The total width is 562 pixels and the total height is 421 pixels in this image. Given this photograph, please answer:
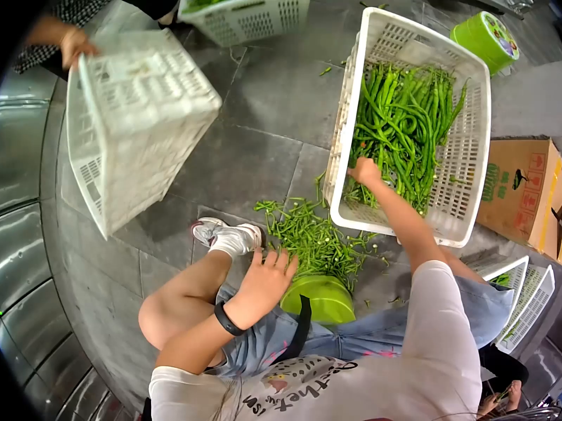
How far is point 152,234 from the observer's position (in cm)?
79.7

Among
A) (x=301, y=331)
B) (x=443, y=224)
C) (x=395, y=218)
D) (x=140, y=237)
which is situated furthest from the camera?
(x=140, y=237)

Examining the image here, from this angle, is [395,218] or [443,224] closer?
[395,218]

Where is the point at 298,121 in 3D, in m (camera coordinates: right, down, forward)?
(0.053, -0.289, 0.653)

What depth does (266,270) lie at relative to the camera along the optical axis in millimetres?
347

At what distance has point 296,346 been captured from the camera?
394 mm

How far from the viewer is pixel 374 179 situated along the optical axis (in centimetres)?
46.1

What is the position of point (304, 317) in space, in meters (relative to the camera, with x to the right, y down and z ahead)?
(0.051, 0.253, 0.465)

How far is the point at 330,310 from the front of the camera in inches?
22.67

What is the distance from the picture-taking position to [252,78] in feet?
2.07

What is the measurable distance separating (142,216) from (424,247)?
95.9 cm

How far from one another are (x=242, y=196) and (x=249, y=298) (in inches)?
18.13

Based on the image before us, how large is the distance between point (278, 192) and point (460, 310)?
60.6 centimetres

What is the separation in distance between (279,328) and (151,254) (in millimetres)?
724

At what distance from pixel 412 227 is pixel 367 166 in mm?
215

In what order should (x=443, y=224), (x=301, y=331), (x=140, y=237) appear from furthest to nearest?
1. (x=140, y=237)
2. (x=443, y=224)
3. (x=301, y=331)

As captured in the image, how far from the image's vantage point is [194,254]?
2.591 feet

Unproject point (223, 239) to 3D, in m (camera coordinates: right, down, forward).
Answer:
(-0.175, 0.086, 0.627)

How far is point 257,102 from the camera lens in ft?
2.13

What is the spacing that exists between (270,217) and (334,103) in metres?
0.44

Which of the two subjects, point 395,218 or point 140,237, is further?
point 140,237

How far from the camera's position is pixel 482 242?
653 millimetres
